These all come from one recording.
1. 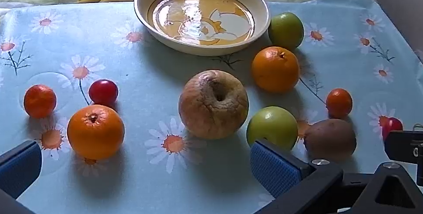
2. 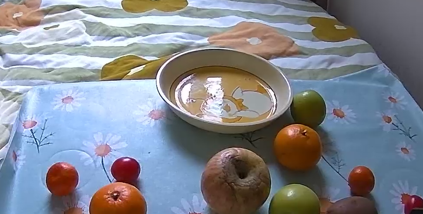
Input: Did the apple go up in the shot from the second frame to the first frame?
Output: yes
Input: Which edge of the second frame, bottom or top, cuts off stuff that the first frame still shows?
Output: bottom
